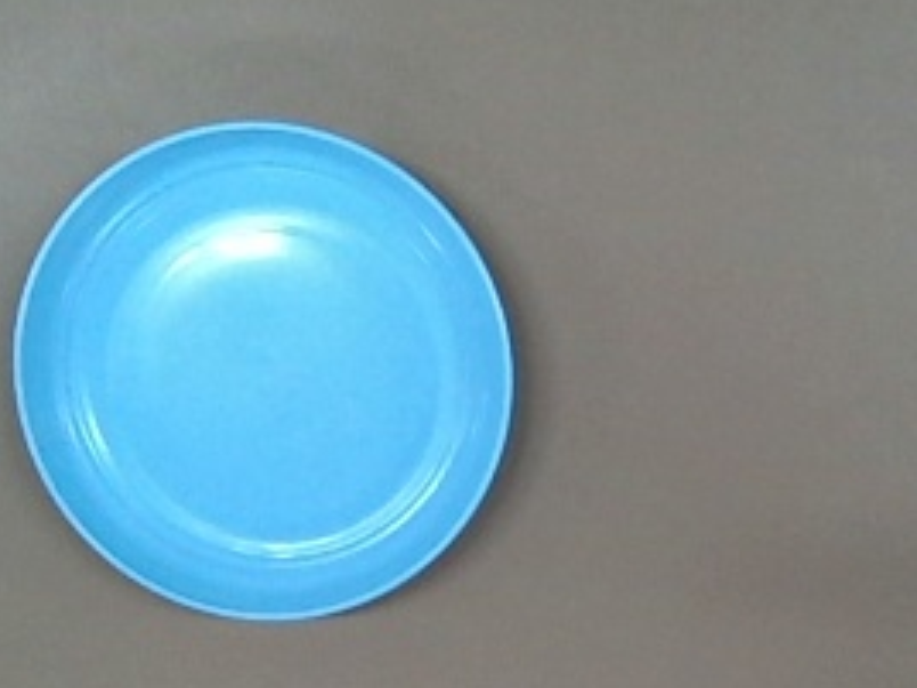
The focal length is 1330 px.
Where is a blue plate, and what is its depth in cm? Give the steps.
Pixel: (265, 347)
Endpoints: (15, 371), (511, 371)
Span in pixels = 511 - 15 = 496 px
Actual span ≈ 20.0 cm
Depth = focal length × actual span / span in pixels = 1330 × 20.0 / 496 = 53.6 cm
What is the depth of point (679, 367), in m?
0.554
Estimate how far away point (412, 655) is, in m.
0.578
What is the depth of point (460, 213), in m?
0.540
